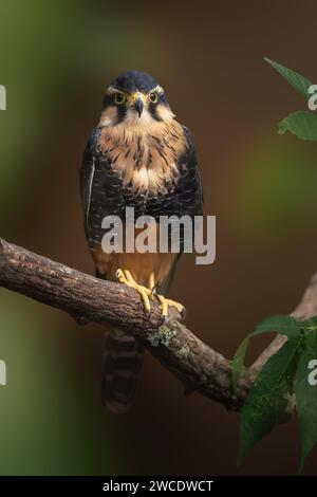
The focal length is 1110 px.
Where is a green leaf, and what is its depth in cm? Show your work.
Pixel: (268, 396)
Opposite edges: (238, 463), (297, 336)
Apparent size = sqrt((297 - 238)**2 + (463 - 336)**2) = 140 px
Real size ~ 12.1 cm
Depth = focal length * real size / apparent size = 1110 * 12.1 / 140 = 95.9 cm
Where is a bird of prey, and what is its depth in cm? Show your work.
Pixel: (144, 185)
Opposite edges: (122, 410), (144, 74)
Apparent size = sqrt((144 - 122)**2 + (410 - 74)**2) = 337 px
Real size ~ 34.2 cm
Depth = focal length * real size / apparent size = 1110 * 34.2 / 337 = 112.6 cm
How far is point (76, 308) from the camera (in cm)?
101.1
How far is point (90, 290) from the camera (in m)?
1.011
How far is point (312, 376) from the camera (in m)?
0.916
